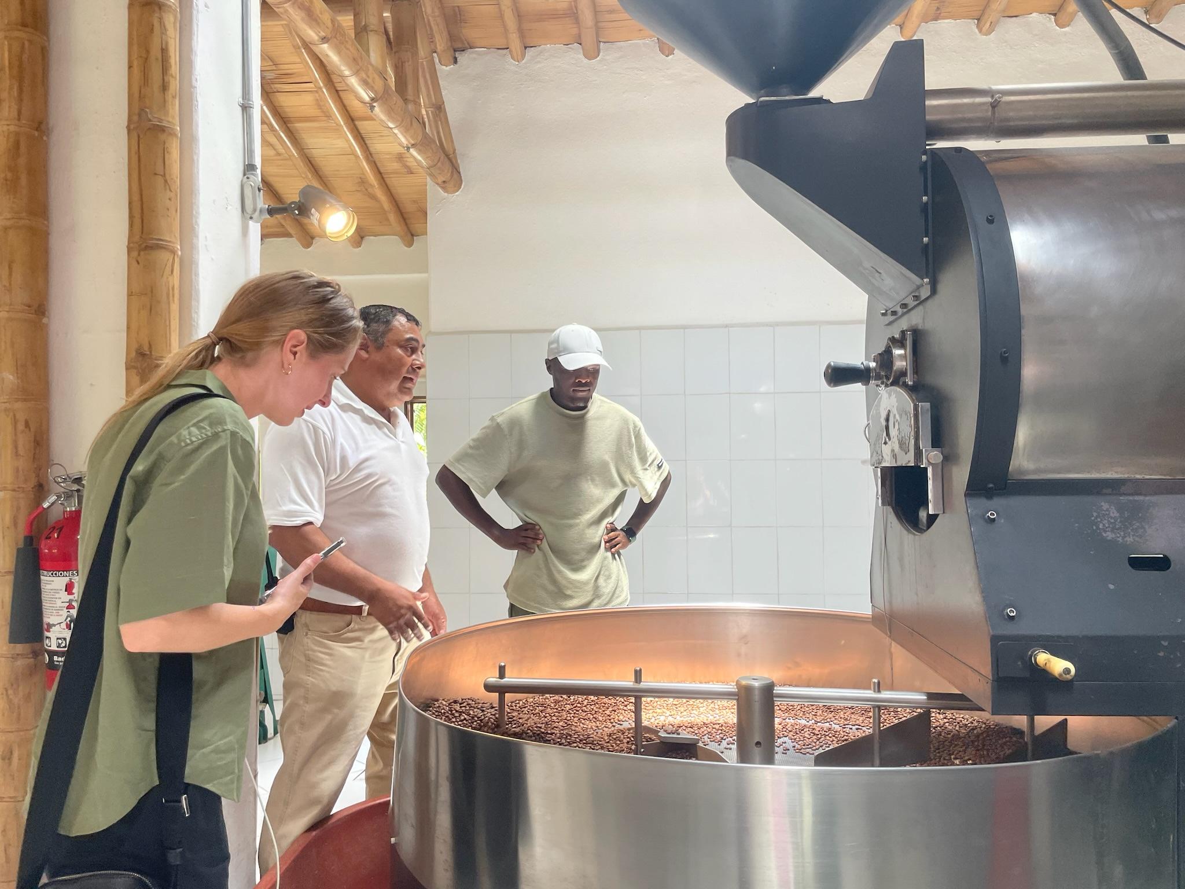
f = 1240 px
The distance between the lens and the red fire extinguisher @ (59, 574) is 2.85 m.
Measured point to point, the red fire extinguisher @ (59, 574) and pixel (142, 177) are 0.96 m apart.
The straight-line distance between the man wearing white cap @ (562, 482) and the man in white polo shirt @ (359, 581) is 0.99 m.
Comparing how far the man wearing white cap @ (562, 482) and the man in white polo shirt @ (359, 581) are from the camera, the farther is the man wearing white cap.
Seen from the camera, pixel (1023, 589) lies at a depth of 1.69 m.
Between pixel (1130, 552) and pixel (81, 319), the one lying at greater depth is pixel (81, 319).
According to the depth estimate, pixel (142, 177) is 2.96 m from the camera.
